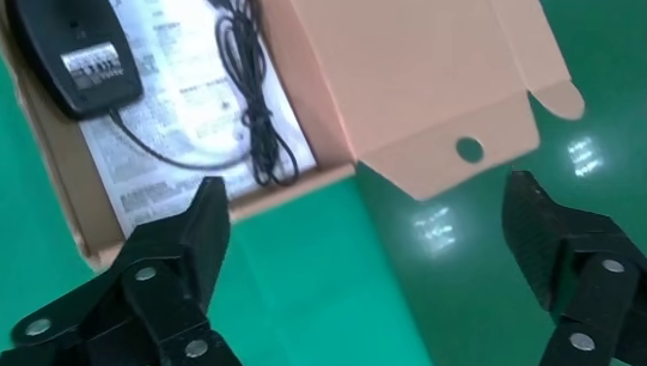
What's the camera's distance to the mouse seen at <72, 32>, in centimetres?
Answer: Approximately 32.7 cm.
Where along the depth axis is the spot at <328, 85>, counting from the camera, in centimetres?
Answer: Approximately 37.4 cm.
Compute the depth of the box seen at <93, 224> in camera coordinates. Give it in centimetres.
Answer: Approximately 33.9 cm.
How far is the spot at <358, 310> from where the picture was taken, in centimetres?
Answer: Approximately 41.6 cm.
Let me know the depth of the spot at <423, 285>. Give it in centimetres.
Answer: Approximately 45.0 cm.
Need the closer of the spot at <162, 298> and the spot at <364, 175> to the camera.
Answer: The spot at <162, 298>.
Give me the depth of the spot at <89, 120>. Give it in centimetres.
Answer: Approximately 34.7 cm.
